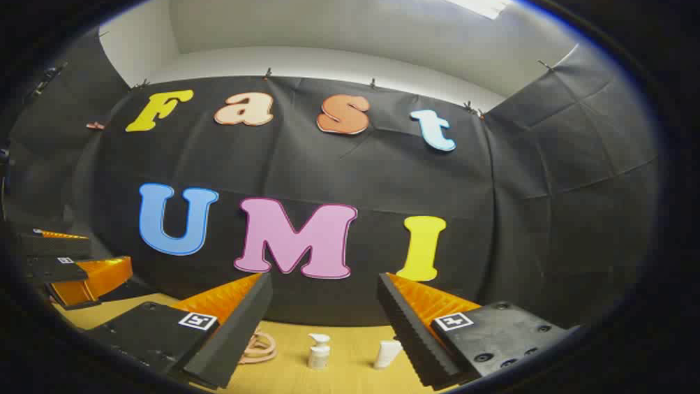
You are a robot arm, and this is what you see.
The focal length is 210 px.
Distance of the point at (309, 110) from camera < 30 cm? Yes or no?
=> no
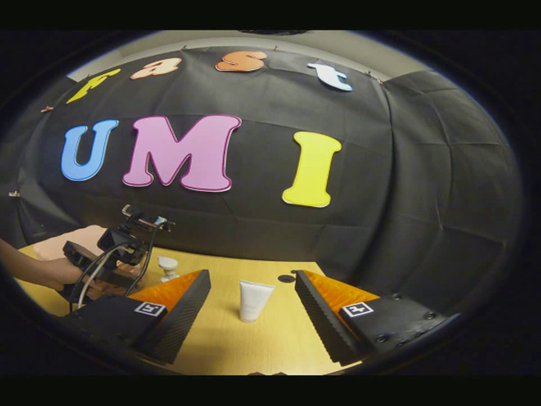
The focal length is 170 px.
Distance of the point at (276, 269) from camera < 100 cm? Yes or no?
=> yes
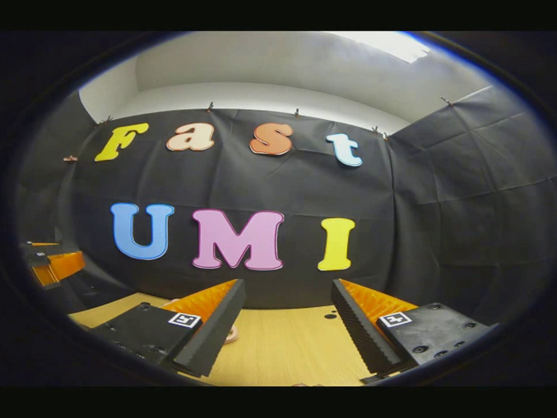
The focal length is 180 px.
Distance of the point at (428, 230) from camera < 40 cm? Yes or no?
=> no
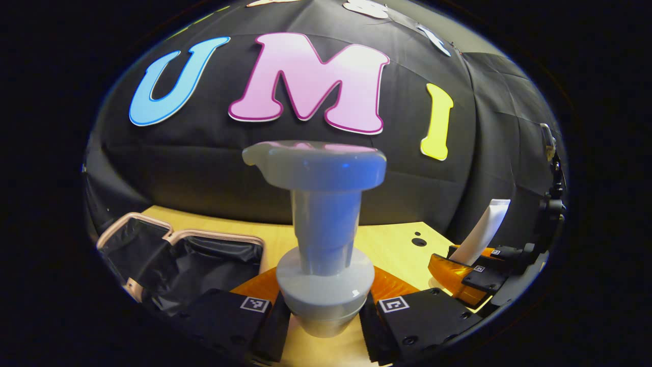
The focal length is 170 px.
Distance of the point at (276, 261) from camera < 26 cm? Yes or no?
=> no
